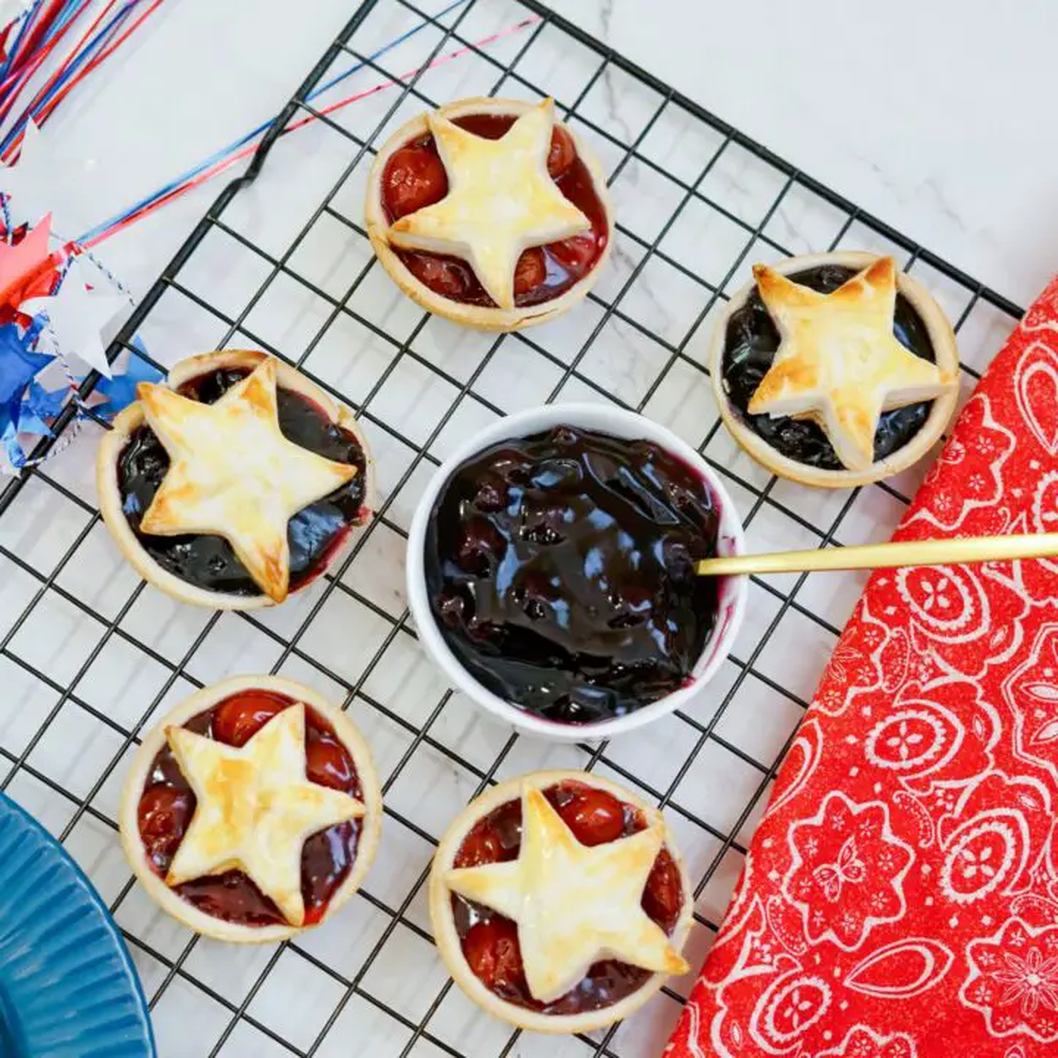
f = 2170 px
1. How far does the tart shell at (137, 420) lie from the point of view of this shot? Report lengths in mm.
591 millimeters
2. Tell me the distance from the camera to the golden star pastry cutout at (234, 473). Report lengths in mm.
582 millimeters
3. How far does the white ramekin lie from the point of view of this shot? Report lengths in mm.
578 millimeters
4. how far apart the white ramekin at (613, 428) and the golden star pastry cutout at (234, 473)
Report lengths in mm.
102 millimeters
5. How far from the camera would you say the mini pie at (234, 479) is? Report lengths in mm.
582 millimeters
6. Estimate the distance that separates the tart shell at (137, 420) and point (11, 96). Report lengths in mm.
118 millimeters
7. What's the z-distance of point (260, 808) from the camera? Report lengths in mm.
578 millimeters
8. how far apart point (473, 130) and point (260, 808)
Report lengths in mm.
199 millimeters
